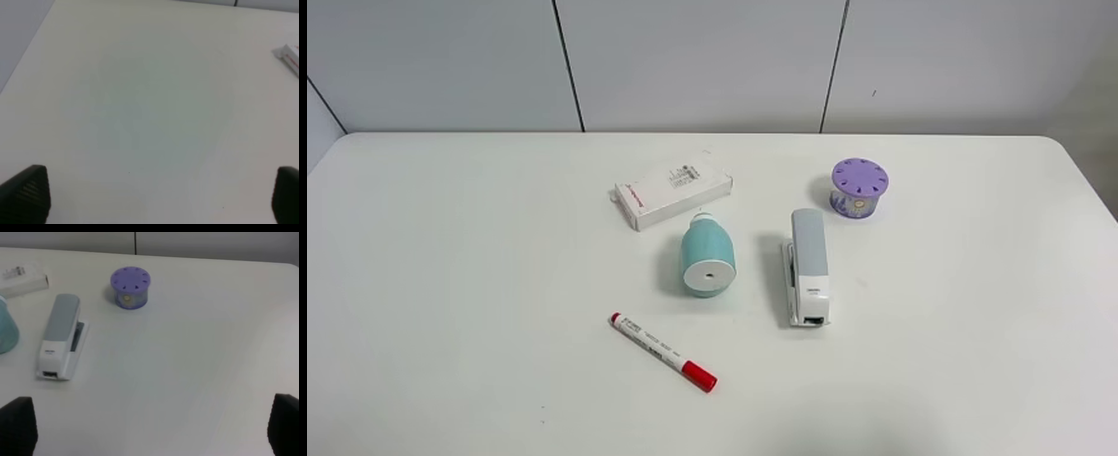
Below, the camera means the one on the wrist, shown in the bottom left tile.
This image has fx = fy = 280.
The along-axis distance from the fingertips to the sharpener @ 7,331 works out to 13.4 inches.
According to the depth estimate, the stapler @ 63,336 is 16.2 inches from the camera.
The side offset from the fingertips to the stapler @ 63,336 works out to 4.7 inches left.
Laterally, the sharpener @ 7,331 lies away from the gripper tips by 8.8 inches left.
